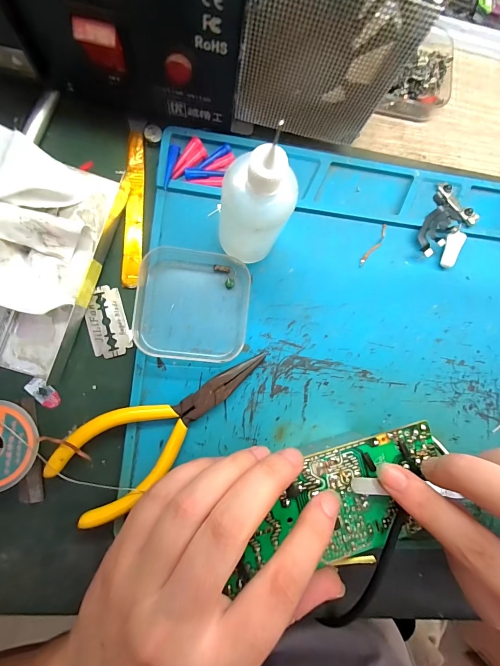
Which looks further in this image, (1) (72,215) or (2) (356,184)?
(2) (356,184)

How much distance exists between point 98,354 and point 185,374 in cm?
5.1

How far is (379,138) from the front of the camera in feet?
0.72

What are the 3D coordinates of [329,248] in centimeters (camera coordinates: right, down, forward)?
(5.3, -5.6, 20.2)

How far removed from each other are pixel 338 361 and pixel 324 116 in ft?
0.50

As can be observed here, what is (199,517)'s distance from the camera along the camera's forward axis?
131 millimetres

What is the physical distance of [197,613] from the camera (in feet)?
0.39

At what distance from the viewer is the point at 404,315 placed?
0.676ft

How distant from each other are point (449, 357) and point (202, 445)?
17.2cm

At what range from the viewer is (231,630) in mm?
123

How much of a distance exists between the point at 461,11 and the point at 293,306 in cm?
26.0

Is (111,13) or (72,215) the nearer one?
(111,13)

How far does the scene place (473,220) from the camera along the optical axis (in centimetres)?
20.8

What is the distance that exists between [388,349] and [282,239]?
0.329 ft

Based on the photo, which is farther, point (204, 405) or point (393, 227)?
point (393, 227)

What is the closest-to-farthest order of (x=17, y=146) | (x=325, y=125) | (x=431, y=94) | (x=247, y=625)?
(x=247, y=625), (x=17, y=146), (x=325, y=125), (x=431, y=94)

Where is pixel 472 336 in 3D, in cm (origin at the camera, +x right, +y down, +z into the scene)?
(15.2, 0.2, 21.0)

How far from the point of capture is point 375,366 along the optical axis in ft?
0.66

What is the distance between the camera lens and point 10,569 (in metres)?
0.17

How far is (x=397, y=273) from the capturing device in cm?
20.8

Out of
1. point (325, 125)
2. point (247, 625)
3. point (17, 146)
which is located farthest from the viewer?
point (325, 125)

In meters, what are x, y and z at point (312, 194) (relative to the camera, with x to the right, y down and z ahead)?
(0.041, -0.091, 0.200)

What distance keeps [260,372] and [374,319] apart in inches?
3.27
